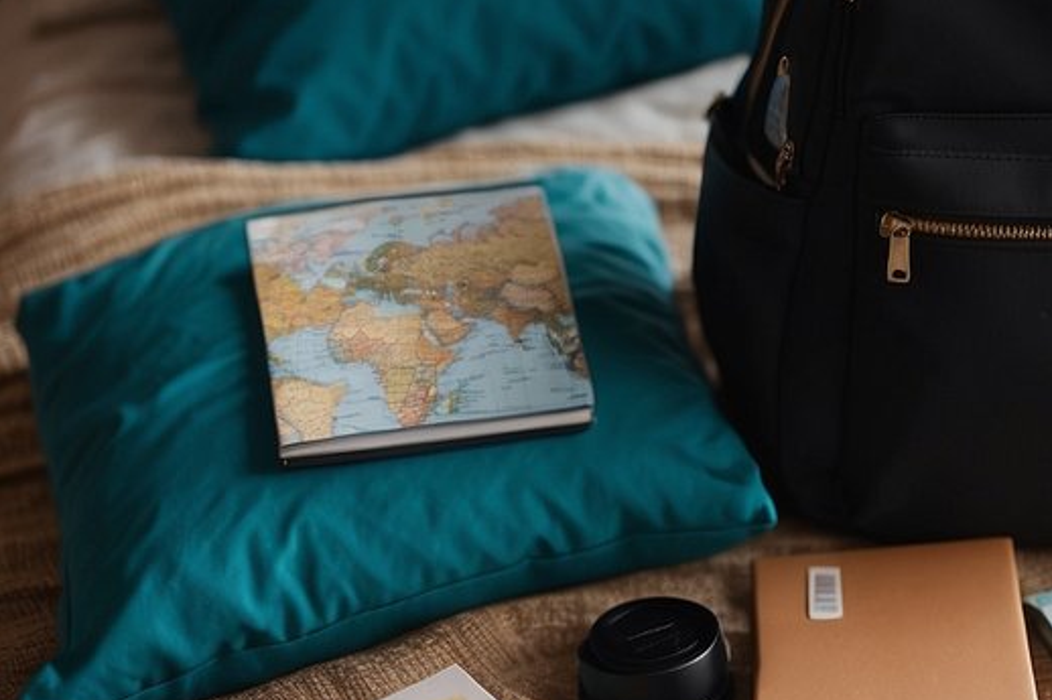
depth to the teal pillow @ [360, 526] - 129.9 cm
